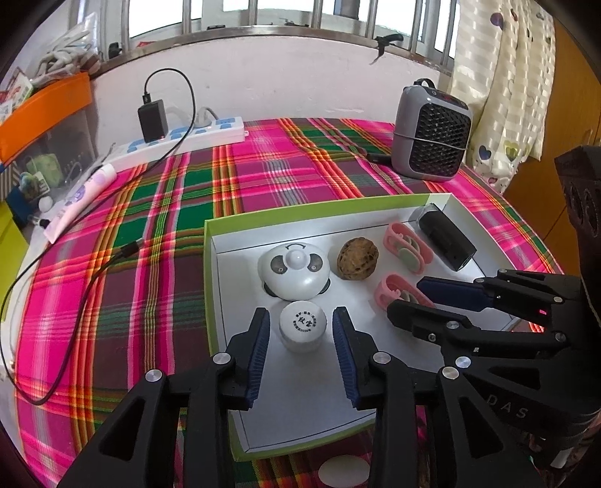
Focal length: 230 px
[request] Can you tell me whether point (423, 183) or the shallow white green-rimmed cardboard tray @ (210, 285) is closer to the camera?
[reply] shallow white green-rimmed cardboard tray @ (210, 285)
[request] Compare the depth of point (361, 207) and the small round white jar @ (302, 326). Which is farther?
[reply] point (361, 207)
[request] When you look at this picture and think about how far things are from the camera, which would you say is nearer, point (268, 406) or point (165, 334)?
[reply] point (268, 406)
